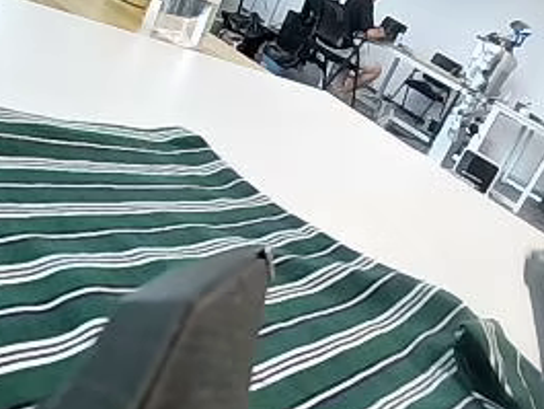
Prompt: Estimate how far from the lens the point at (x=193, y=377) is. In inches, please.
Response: 3 inches

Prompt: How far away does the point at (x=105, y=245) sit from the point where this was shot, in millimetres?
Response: 281 millimetres

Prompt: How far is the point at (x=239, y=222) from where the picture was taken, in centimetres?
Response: 36 centimetres

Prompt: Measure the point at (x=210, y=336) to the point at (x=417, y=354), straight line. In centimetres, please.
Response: 24 centimetres

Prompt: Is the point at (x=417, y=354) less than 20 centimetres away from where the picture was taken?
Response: No

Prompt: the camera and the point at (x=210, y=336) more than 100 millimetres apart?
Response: No

